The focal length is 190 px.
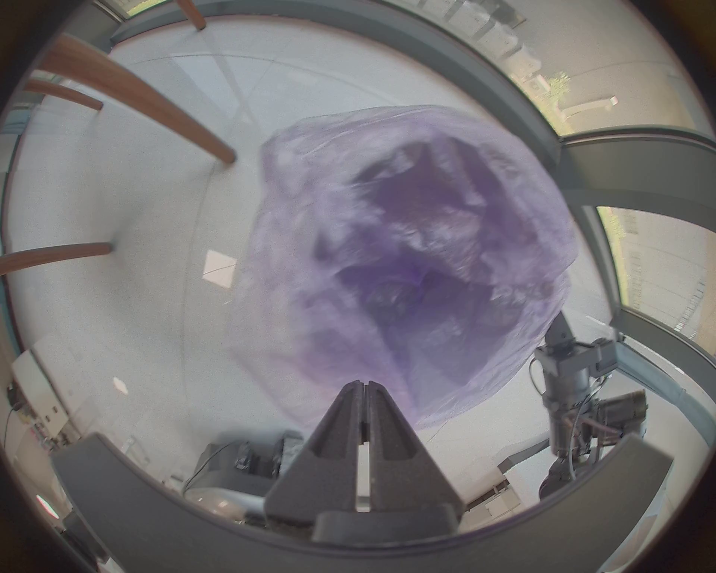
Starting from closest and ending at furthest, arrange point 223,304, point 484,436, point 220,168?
point 220,168, point 223,304, point 484,436

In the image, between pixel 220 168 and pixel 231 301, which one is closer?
pixel 220 168

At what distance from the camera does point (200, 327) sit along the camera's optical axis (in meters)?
0.32

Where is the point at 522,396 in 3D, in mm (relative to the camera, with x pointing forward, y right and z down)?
(603, 706, 469)

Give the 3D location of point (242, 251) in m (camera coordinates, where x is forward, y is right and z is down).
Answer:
(0.298, -0.196, -0.060)

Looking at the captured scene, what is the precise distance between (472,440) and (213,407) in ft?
3.22

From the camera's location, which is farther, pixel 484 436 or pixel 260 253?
pixel 484 436

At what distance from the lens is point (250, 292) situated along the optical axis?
0.32 meters

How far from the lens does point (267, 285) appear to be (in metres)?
0.32

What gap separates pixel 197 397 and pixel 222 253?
15.84 inches

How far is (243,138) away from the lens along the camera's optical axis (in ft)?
0.79

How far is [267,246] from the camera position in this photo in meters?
0.30

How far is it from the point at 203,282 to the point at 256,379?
0.775 feet

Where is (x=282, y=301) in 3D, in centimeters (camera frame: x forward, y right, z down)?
(33.4, -13.5, 2.6)

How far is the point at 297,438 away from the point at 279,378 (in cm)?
24.4

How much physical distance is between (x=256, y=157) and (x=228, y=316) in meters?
0.29

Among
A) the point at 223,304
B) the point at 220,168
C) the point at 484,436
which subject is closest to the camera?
the point at 220,168

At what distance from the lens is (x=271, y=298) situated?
33.0cm

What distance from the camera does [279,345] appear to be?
1.181 feet

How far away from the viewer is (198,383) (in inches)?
14.27

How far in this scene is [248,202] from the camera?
0.28 metres

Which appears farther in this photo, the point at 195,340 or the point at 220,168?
the point at 195,340

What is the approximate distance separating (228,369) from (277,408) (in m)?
0.16
